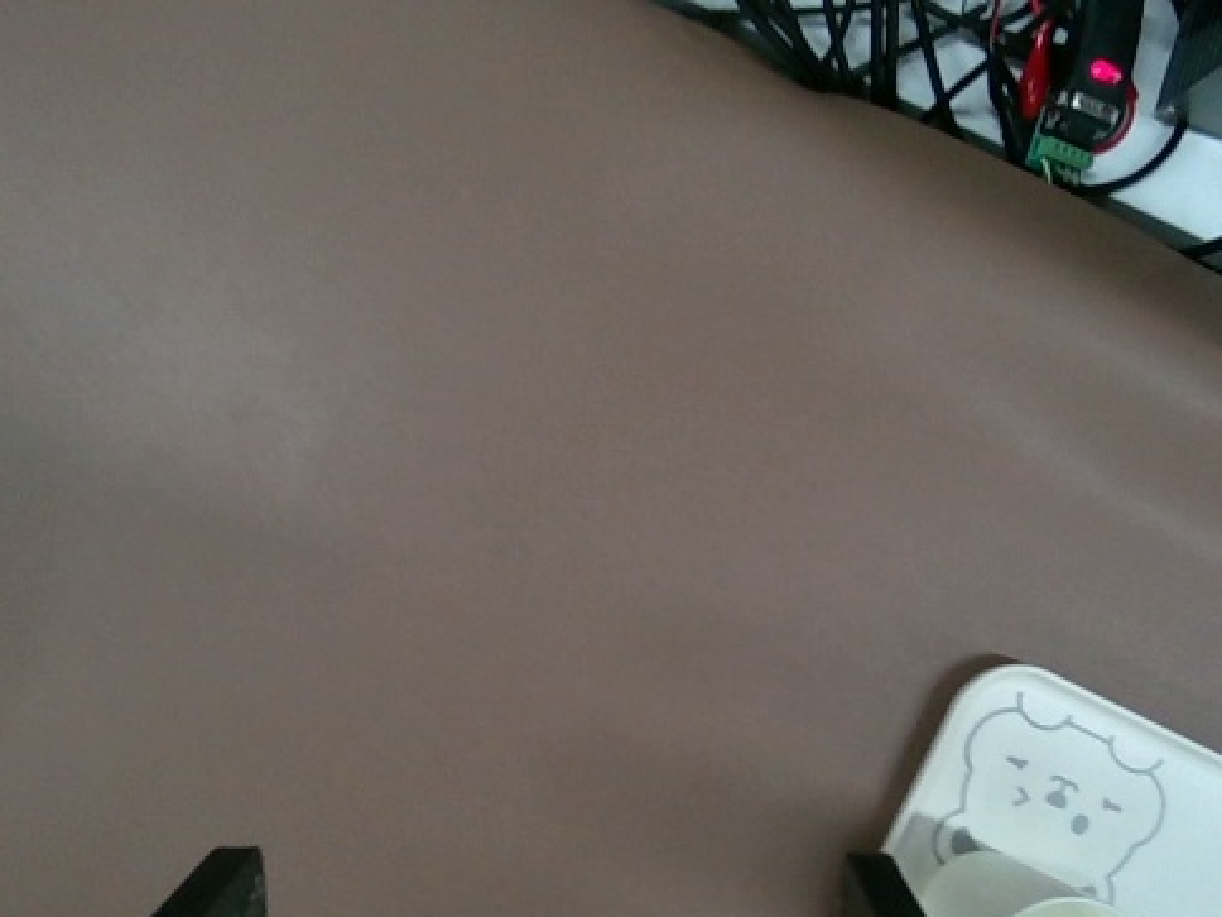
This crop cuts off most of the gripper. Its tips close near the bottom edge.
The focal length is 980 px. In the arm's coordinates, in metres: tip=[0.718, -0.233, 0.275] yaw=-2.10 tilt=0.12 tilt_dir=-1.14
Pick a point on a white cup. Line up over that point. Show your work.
White cup: at (1001, 915)
Spot straight below the gripper: (551, 676)
Error right in the picture ~ 0.174 m
Error up in the picture ~ -0.088 m
Picture right, in the arm's axes = (cos(yaw), sin(yaw)) = (cos(-2.10), sin(-2.10)) = (-0.505, -0.863)
Picture up, in the arm's axes = (-sin(yaw), cos(yaw)) = (0.863, -0.505)
Move = error right * picture right + error up * picture up = 0.174 * (-0.505, -0.863) + (-0.088) * (0.863, -0.505) = (-0.164, -0.106) m
Goal = tip + move = (0.718, -0.233) + (-0.164, -0.106) = (0.554, -0.339) m
Length of the move = sqrt((-0.164)**2 + (-0.106)**2) = 0.195 m
Lined up already (within 0.02 m)? 0.195 >= 0.02, so no
